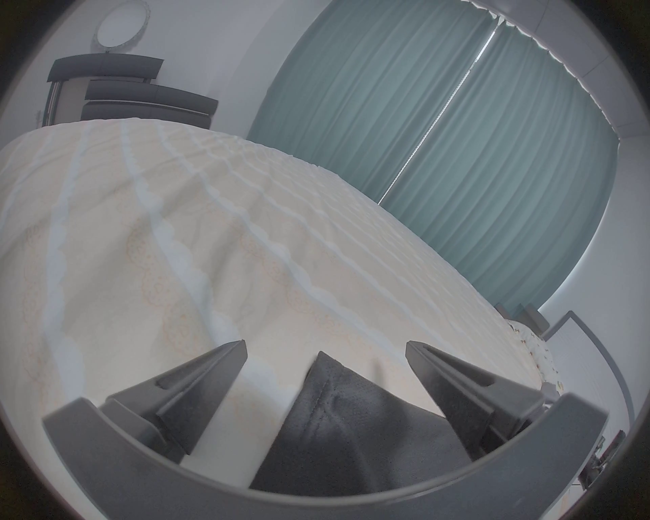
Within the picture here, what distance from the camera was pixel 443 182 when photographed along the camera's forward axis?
1.03m

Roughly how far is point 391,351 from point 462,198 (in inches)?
53.57

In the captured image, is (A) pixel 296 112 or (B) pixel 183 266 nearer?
(B) pixel 183 266

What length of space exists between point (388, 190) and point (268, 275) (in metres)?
1.33

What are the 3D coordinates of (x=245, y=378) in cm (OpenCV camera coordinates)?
(-3.6, 5.5, 6.8)

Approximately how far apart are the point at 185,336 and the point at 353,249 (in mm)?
217

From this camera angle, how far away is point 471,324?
1.017 feet

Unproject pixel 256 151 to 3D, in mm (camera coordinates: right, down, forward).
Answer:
(-189, -305, 428)

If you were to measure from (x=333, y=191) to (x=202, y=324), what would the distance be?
1.670 ft

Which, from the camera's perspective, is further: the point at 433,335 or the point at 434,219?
the point at 434,219

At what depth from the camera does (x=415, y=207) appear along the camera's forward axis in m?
1.17

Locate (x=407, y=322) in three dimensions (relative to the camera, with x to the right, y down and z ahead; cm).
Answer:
(9.2, 6.8, 17.7)

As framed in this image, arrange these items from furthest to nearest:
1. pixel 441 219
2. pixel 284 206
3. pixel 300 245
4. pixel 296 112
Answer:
pixel 296 112, pixel 441 219, pixel 284 206, pixel 300 245

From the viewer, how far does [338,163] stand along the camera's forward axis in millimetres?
1321

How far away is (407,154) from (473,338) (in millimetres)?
1259

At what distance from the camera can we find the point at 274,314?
10.3 centimetres

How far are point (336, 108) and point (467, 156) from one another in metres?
1.07

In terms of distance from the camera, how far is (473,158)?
875 mm

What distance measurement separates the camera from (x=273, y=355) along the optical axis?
3.27 inches

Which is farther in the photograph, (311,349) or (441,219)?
(441,219)

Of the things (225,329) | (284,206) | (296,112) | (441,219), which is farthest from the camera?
(296,112)

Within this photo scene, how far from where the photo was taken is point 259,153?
428mm

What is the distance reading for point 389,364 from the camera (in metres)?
0.12
